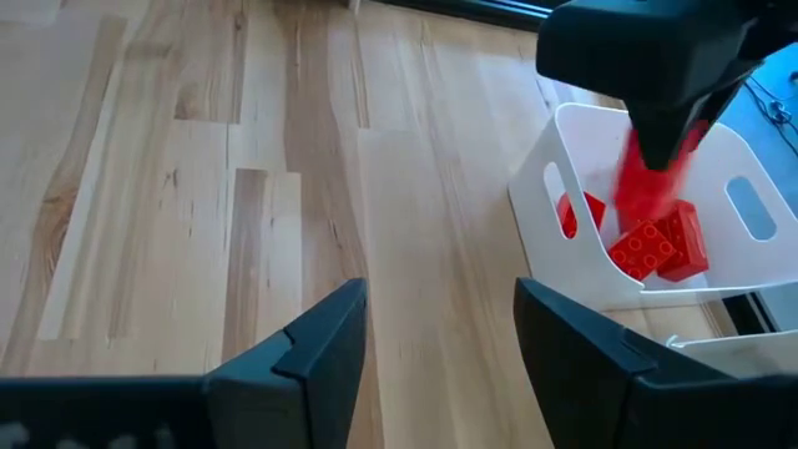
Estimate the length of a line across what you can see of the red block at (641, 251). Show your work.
Physical size ≈ 3.7 cm
Edge pixels: (626, 233), (655, 269)
Size in pixels = √((655 − 626)² + (269 − 233)²) = 46 px
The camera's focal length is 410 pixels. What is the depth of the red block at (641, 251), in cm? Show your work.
Depth = focal length × physical size ÷ size in pixels = 410 × 3.7 ÷ 46 = 33.0 cm
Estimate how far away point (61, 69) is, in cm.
27.7
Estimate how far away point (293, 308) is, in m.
0.248
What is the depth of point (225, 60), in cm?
32.3
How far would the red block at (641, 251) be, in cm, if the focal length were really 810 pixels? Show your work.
Depth = focal length × physical size ÷ size in pixels = 810 × 3.7 ÷ 46 = 65.2 cm
